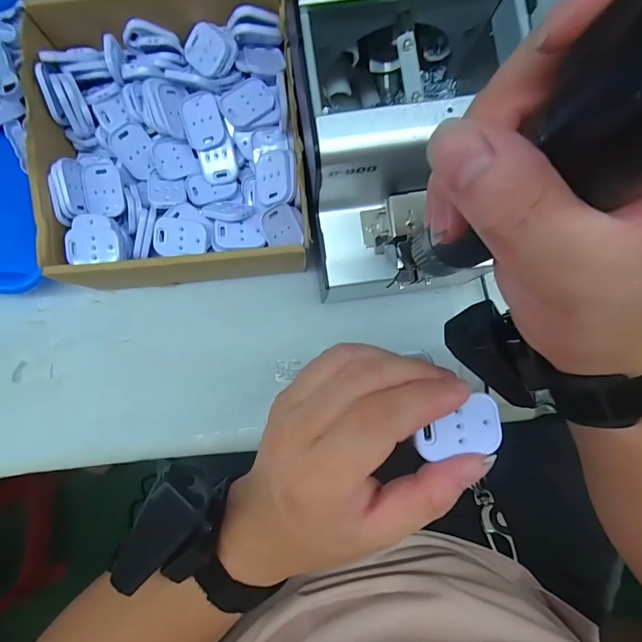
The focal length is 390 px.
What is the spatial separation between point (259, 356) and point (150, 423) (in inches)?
4.22

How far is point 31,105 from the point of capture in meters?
0.271

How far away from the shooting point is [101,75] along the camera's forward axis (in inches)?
11.88

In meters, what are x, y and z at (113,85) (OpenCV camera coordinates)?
(-0.159, -0.179, 0.296)

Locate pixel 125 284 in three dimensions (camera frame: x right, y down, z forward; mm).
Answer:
(-156, -28, 302)

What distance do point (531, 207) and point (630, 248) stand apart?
36 mm

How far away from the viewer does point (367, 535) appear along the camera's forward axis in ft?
0.566

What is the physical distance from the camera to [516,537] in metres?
0.361

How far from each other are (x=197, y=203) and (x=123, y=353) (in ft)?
0.458

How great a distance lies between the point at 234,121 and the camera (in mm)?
294

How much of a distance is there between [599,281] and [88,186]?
1.081ft

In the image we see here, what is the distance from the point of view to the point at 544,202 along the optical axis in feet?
0.334

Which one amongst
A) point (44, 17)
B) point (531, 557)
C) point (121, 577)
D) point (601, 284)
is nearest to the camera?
point (601, 284)

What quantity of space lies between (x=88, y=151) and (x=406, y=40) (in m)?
0.252

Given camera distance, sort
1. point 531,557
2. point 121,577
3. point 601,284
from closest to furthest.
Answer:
1. point 601,284
2. point 121,577
3. point 531,557

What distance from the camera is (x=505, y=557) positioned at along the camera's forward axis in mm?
353

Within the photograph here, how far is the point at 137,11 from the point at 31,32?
2.97 inches

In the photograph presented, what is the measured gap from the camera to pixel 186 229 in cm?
29.1

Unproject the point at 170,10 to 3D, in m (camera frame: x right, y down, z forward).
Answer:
(-0.113, -0.231, 0.293)

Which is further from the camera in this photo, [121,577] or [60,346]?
[60,346]

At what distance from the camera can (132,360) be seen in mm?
322

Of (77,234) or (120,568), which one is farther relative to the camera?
(77,234)

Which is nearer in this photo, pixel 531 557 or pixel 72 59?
pixel 72 59
